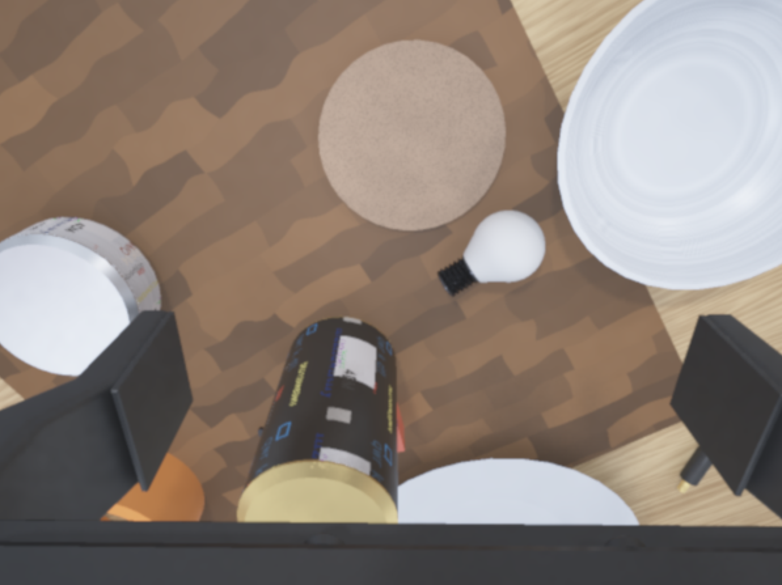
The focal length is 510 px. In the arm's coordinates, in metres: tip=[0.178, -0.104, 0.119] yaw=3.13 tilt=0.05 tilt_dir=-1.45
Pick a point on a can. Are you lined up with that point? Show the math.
Can: pixel (329, 431)
Spot straight below the gripper: (409, 174)
Error right in the image ≈ -0.034 m
Error up in the image ≈ -0.084 m
Image right, in the arm's axes = (cos(yaw), sin(yaw)) = (cos(3.13), sin(3.13)) = (-1.000, 0.012)
Image up, in the arm's axes = (-sin(yaw), cos(yaw)) = (-0.012, -1.000)
Move = error right × image right + error up × image up = -0.034 × (-1.000, 0.012) + (-0.084) × (-0.012, -1.000) = (0.035, 0.084) m
Goal = tip + move = (0.178, -0.104) + (0.035, 0.084) = (0.213, -0.020) m
Length of the move = √(0.035² + 0.084²) = 0.091 m
Lined up (within 0.02 m)? 0.091 ≥ 0.02, so no
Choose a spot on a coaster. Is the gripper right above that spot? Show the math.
Coaster: pixel (411, 135)
Spot straight below the gripper: (409, 174)
Error right in the image ≈ 0.001 m
Error up in the image ≈ 0.020 m
Image right, in the arm's axes = (cos(yaw), sin(yaw)) = (cos(3.13), sin(3.13)) = (-1.000, 0.012)
Image up, in the arm's axes = (-sin(yaw), cos(yaw)) = (-0.012, -1.000)
Move = error right × image right + error up × image up = 0.001 × (-1.000, 0.012) + 0.020 × (-0.012, -1.000) = (-0.001, -0.020) m
Goal = tip + move = (0.178, -0.104) + (-0.001, -0.020) = (0.177, -0.124) m
Length of the move = √((-0.001)² + (-0.020)²) = 0.02002 m
Lined up (within 0.02 m)? 0.02002 ≥ 0.02, so no
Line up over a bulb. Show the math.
Bulb: pixel (497, 253)
Spot straight below the gripper: (409, 174)
Error right in the image ≈ 0.042 m
Error up in the image ≈ -0.031 m
Image right, in the arm's axes = (cos(yaw), sin(yaw)) = (cos(3.13), sin(3.13)) = (-1.000, 0.012)
Image up, in the arm's axes = (-sin(yaw), cos(yaw)) = (-0.012, -1.000)
Move = error right × image right + error up × image up = 0.042 × (-1.000, 0.012) + (-0.031) × (-0.012, -1.000) = (-0.042, 0.032) m
Goal = tip + move = (0.178, -0.104) + (-0.042, 0.032) = (0.136, -0.072) m
Length of the move = √((-0.042)² + 0.032²) = 0.053 m
Lined up before the move (within 0.02 m)? 0.053 ≥ 0.02, so no
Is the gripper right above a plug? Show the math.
Plug: pixel (694, 470)
Spot straight below the gripper: (409, 174)
Error right in the image ≈ 0.194 m
Error up in the image ≈ -0.196 m
Image right, in the arm's axes = (cos(yaw), sin(yaw)) = (cos(3.13), sin(3.13)) = (-1.000, 0.012)
Image up, in the arm's axes = (-sin(yaw), cos(yaw)) = (-0.012, -1.000)
Move = error right × image right + error up × image up = 0.194 × (-1.000, 0.012) + (-0.196) × (-0.012, -1.000) = (-0.192, 0.198) m
Goal = tip + move = (0.178, -0.104) + (-0.192, 0.198) = (-0.014, 0.094) m
Length of the move = √((-0.192)² + 0.198²) = 0.276 m
Lined up (within 0.02 m)? 0.276 ≥ 0.02, so no
